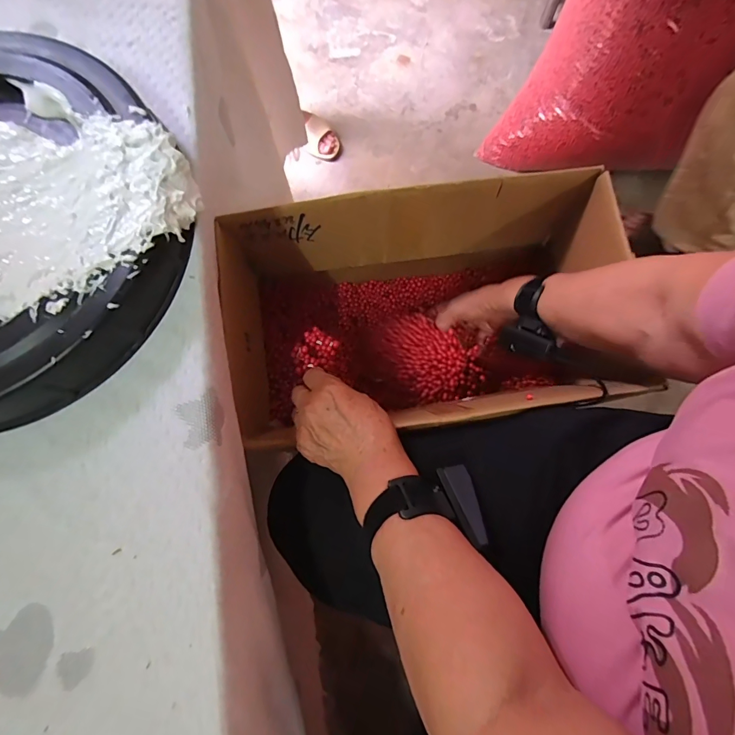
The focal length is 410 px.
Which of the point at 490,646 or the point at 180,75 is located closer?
the point at 490,646

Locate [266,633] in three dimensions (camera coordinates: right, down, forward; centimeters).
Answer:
(-7.5, 19.9, 31.0)

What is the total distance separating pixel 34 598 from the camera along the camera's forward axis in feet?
0.795

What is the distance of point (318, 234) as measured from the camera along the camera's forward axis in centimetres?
49.9

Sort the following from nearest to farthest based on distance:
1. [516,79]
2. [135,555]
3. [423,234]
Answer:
[135,555]
[423,234]
[516,79]

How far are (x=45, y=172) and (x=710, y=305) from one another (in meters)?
0.445

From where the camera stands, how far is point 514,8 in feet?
4.281

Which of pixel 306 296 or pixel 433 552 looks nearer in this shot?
pixel 433 552

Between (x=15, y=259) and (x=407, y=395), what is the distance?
418mm

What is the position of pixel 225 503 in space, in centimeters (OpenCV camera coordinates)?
(-9.1, 8.7, 26.6)

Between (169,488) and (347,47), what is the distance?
1441 millimetres

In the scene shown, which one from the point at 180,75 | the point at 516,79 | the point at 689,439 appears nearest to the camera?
the point at 689,439

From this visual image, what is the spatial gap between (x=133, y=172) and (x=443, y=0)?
156.0 centimetres

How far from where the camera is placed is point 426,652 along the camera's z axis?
0.230 meters

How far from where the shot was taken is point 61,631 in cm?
23.9

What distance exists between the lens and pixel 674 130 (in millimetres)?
933

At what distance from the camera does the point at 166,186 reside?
0.267 m

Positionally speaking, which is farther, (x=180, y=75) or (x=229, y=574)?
(x=180, y=75)

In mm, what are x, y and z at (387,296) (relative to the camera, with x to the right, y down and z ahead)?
(34, -118, 685)

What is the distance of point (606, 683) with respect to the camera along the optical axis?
0.728 feet

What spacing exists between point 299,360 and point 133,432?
0.213 metres

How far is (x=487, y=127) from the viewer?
3.969ft

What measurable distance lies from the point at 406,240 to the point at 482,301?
0.407 ft
